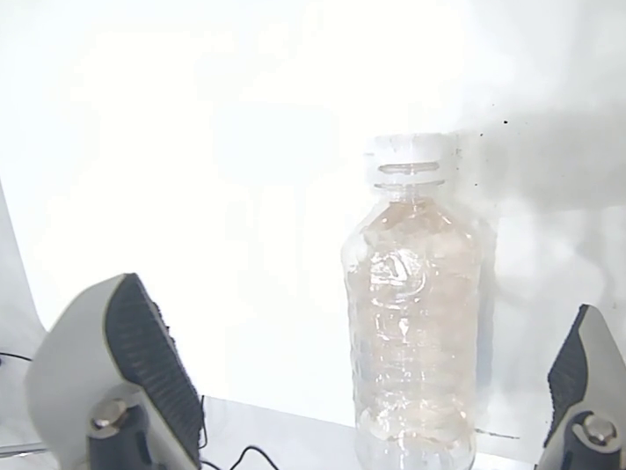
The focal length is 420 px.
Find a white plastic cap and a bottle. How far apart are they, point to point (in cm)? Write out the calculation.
White plastic cap: pixel (404, 169), depth ≈ 17.8 cm
Bottle: pixel (412, 260), depth ≈ 19.1 cm
Difference in the image plane ≈ 3.8 cm
Depth difference = 19.1 - 17.8 = 1.3 cm
Distance = √(difference in the image plane² + depth difference²) = √(3.8² + 1.3²) = 4.0 cm
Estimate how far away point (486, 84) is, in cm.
19.3
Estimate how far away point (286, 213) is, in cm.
24.5
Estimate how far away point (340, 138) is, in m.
0.220
